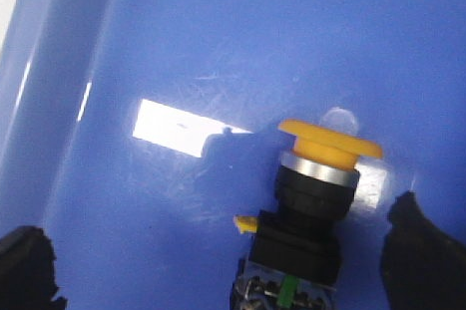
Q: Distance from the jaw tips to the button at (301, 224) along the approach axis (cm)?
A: 5.2 cm
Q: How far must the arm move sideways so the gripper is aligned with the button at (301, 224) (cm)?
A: Right by 3.0 cm
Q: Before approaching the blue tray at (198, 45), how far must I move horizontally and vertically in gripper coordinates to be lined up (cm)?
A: Left by 0.6 cm and up by 4.0 cm
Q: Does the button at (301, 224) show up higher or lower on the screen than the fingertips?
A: Higher
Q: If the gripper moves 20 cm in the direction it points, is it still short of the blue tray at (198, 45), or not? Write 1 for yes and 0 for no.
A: 0
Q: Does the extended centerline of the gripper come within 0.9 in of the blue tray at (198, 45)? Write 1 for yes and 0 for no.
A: 0
